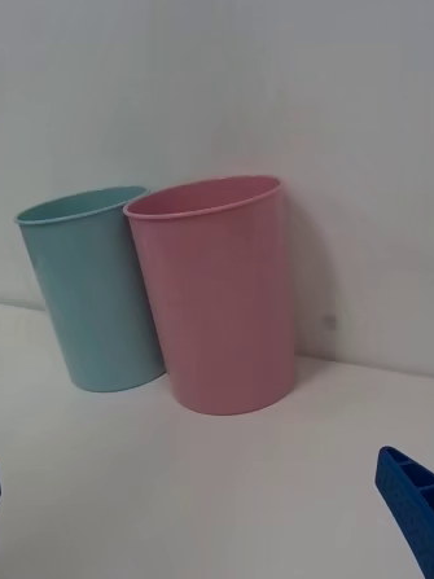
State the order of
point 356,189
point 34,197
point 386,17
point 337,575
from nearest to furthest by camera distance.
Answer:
point 337,575
point 386,17
point 356,189
point 34,197

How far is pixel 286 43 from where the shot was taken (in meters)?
0.508

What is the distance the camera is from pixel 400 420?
0.487 m

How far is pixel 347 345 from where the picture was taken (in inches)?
23.47

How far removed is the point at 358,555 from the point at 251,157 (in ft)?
1.325

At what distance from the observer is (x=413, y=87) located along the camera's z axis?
0.463 m

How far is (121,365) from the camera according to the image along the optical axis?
60.0cm

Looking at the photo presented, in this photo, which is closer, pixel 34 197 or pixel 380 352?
pixel 380 352

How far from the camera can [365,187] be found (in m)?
0.518

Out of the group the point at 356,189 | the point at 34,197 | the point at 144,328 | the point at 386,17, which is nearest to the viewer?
the point at 386,17

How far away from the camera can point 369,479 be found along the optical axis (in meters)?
0.421

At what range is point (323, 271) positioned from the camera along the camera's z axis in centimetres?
57.8

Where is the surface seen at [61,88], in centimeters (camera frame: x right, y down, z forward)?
(-21.0, -27.1, 69.1)

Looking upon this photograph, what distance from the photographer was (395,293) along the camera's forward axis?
1.777 feet

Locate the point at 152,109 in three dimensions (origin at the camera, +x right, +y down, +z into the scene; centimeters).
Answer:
(-7.8, -21.6, 62.2)

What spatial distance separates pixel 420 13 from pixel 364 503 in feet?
1.314

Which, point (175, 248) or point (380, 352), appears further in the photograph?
point (380, 352)

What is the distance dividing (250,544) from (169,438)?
0.162 m

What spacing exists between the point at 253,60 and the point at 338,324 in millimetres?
297

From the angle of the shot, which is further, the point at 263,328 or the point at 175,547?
the point at 263,328

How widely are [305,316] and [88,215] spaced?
10.77 inches

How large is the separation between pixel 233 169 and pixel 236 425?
0.286 m

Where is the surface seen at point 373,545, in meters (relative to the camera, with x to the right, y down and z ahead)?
(0.113, 0.184, 0.359)
